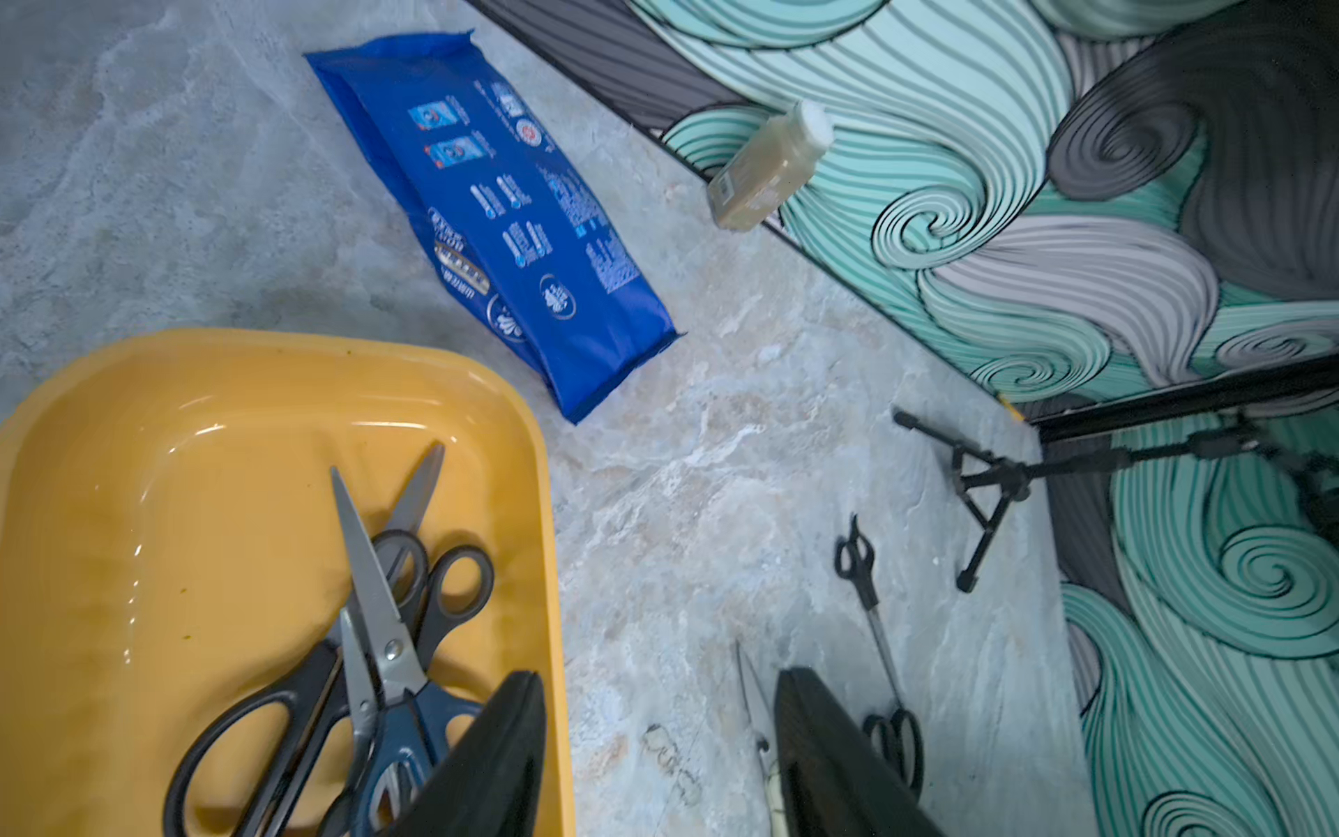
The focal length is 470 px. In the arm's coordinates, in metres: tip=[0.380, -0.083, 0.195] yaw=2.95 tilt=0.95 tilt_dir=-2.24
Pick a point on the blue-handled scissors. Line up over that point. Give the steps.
Blue-handled scissors: pixel (415, 713)
Spot straight below the gripper: (468, 639)
Offset right in the picture ≈ -0.023 m
Offset up in the picture ≈ -0.026 m
Picture right, in the arm's axes = (cos(yaw), sin(yaw)) = (cos(2.95), sin(2.95)) = (-0.982, 0.190)
Picture up, in the arm's axes = (-sin(yaw), cos(yaw)) = (-0.190, -0.982)
Move = offset right × picture right + offset up × picture up = -0.023 × (-0.982, 0.190) + (-0.026) × (-0.190, -0.982) = (0.028, 0.021) m
Goal = tip + move = (0.380, -0.083) + (0.028, 0.021) = (0.408, -0.062) m
Length of the move = √(0.028² + 0.021²) = 0.035 m
Lined up before the move (within 0.02 m)? 0.035 ≥ 0.02, so no
